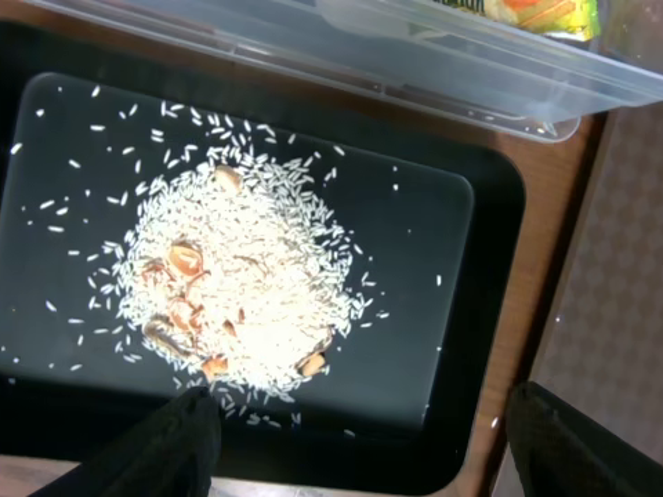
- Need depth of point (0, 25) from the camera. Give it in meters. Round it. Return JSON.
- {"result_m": 0.19}
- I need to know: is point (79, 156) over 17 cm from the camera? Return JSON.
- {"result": true}
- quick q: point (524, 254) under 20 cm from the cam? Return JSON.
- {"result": false}
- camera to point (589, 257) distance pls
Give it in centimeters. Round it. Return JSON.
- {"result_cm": 28}
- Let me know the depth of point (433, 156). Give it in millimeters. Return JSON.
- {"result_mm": 253}
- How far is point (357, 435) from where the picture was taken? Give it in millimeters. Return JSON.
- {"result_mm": 268}
